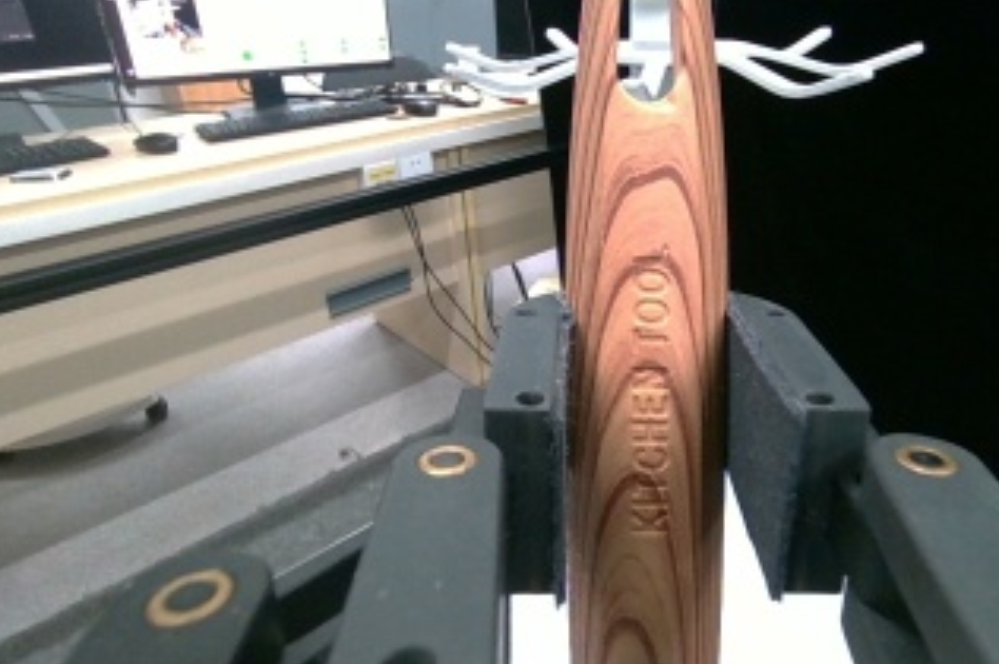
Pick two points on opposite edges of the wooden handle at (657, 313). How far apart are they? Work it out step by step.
Physical size: about 2.1 cm
Opposite edges: (576, 313), (722, 313)
Size in pixels = 722 - 576 = 146 px
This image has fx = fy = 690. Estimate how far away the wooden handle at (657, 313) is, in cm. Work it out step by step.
Distance from the camera = focal length * physical size / size in pixels = 690 * 2.1 / 146 = 9.9 cm
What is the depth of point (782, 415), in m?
0.079
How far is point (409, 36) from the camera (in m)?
4.142
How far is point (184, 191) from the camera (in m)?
1.179
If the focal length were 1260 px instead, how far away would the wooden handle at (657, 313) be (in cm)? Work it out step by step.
Distance from the camera = focal length * physical size / size in pixels = 1260 * 2.1 / 146 = 18.1 cm
